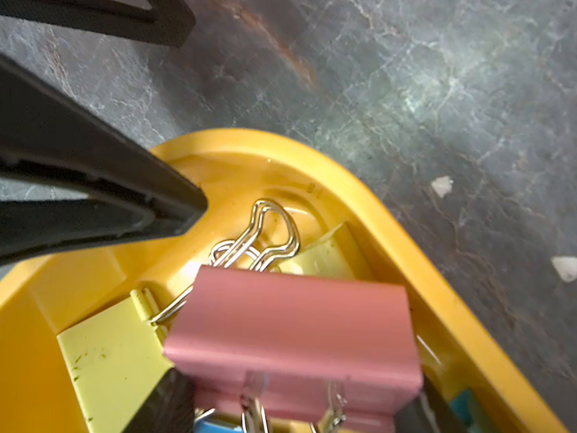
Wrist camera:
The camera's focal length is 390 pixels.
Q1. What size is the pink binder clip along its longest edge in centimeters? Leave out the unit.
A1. 5.2

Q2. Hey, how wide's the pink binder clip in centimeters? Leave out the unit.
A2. 3.2

